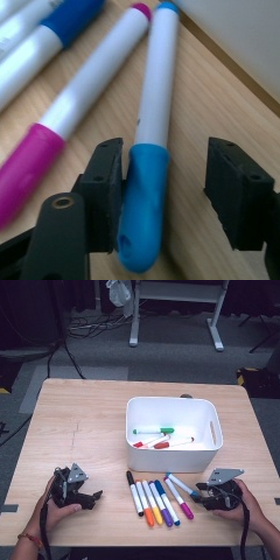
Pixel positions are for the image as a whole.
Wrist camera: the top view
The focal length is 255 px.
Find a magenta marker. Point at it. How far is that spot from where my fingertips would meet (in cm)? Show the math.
Where the fingertips would meet: at (163, 155), depth ≈ 11.2 cm
Magenta marker: at (71, 117), depth ≈ 11.1 cm
Ahead = object depth − fingertip depth = 11.1 − 11.2 = -0.1 cm
Right of the fingertips ≈ -4.0 cm
Down from the fingertips ≈ -1.7 cm
Total distance = √(ahead² + right² + down²) = √((-0.1)² + (-4.0)² + (-1.7)²) = 4.3 cm
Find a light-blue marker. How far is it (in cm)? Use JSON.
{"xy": [153, 117], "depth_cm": 11.3}
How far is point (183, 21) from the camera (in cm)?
15.2
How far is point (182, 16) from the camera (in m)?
0.15
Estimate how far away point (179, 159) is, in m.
0.12
